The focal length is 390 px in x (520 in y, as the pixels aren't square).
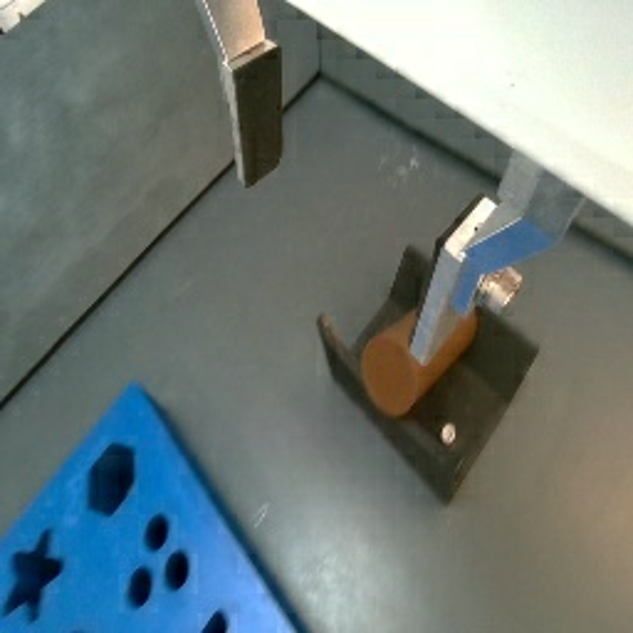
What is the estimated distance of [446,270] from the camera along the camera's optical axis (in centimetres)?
10.4

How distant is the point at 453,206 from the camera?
390mm

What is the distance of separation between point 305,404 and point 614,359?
246mm

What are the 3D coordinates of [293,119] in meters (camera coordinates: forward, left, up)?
(0.497, 0.021, 0.192)

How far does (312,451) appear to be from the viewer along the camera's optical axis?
321 millimetres

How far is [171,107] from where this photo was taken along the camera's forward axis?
0.448m

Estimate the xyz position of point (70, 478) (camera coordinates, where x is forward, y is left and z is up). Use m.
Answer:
(0.301, 0.187, -0.094)

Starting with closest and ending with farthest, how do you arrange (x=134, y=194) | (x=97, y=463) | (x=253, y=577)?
(x=253, y=577) → (x=97, y=463) → (x=134, y=194)

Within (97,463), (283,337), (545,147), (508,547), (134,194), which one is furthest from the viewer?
(134,194)

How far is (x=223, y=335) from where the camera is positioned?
0.386 meters

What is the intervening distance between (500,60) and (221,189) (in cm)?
43.8

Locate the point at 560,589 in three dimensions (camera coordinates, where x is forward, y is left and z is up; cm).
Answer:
(24.9, -16.3, -13.2)

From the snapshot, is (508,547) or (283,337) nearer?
(508,547)

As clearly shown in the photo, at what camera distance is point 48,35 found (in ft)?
1.310

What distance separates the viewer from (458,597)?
0.259 meters

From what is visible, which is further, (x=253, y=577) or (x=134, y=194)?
(x=134, y=194)

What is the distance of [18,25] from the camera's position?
15.36 inches

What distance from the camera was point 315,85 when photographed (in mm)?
516

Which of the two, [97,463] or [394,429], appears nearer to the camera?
[394,429]

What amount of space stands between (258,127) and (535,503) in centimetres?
26.9

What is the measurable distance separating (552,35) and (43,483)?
0.445m

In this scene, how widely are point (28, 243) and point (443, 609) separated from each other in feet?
1.519

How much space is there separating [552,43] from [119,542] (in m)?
0.311
